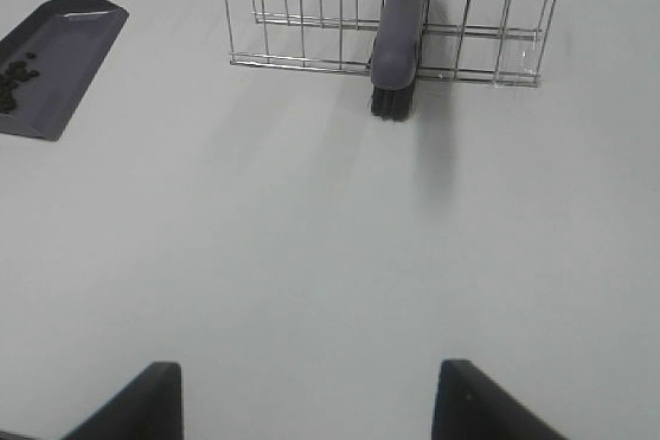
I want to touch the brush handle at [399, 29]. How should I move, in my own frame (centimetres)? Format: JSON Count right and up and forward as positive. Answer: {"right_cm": 7, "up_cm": 7, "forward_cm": 30}
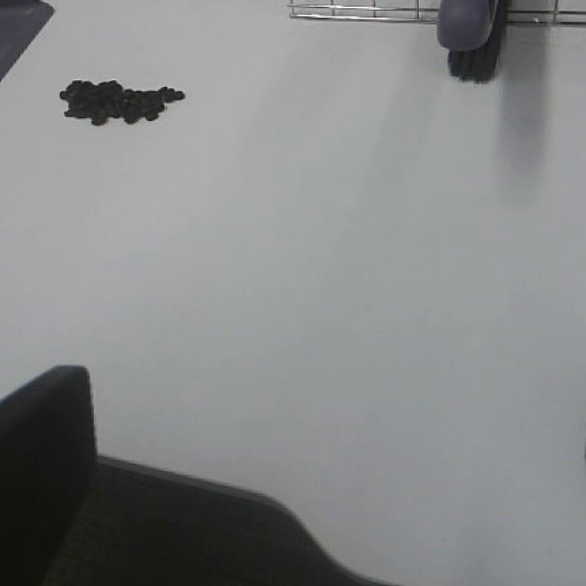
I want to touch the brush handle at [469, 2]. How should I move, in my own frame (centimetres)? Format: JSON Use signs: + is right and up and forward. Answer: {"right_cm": 7, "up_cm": 6, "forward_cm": 27}
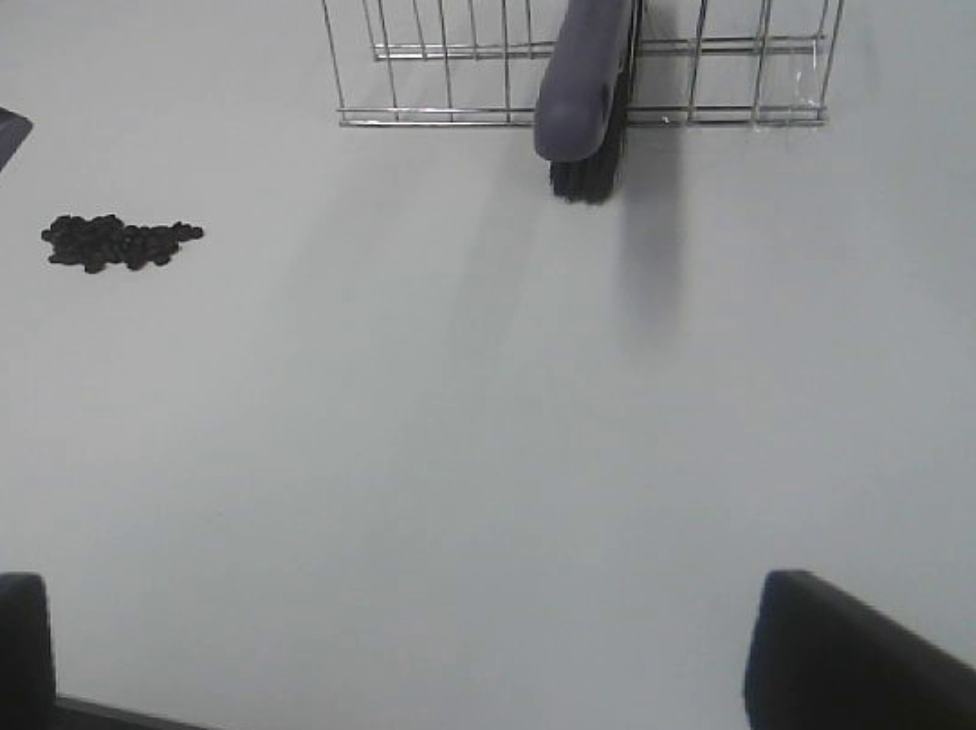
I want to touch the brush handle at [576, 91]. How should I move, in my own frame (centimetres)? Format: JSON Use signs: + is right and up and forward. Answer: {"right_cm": 8, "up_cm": 6, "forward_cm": 27}
